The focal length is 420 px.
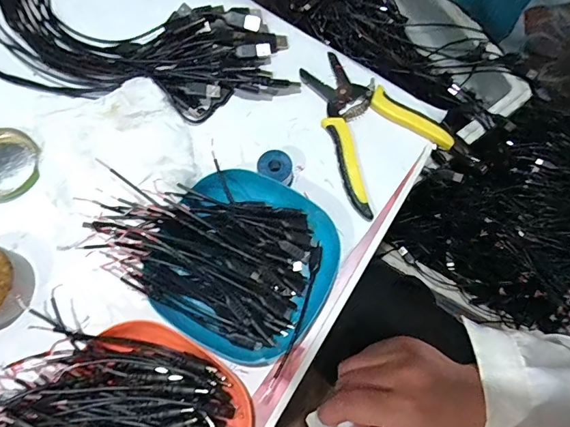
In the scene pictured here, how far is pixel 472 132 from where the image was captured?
601 millimetres

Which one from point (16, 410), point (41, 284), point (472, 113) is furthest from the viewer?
point (472, 113)

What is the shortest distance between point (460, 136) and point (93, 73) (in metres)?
0.48

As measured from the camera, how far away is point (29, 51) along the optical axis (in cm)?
42.5

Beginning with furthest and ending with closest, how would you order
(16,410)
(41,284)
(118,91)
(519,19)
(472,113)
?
1. (519,19)
2. (472,113)
3. (118,91)
4. (41,284)
5. (16,410)

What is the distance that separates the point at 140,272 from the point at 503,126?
0.54 metres

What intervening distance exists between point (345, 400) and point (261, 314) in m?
0.09

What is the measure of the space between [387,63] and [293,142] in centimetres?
31.3

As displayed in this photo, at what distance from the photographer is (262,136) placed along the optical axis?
40.4 cm

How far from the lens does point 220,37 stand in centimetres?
40.9

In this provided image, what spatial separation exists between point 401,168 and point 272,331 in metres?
0.19

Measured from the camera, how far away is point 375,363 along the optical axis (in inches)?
12.32

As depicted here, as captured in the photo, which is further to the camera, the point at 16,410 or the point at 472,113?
the point at 472,113

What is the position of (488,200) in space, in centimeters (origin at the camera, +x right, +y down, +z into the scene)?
(32.7, -2.0, 66.0)

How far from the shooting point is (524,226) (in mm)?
627

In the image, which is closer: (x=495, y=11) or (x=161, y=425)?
(x=161, y=425)

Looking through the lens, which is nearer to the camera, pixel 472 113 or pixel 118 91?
pixel 118 91

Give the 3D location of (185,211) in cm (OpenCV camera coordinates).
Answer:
(-7.7, -0.1, 33.2)

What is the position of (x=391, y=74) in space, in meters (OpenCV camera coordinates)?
(0.161, -0.209, 0.627)

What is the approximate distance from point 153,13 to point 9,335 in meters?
0.32

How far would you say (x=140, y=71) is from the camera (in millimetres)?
403

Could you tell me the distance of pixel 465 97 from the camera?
0.61 m

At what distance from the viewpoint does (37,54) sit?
424 millimetres
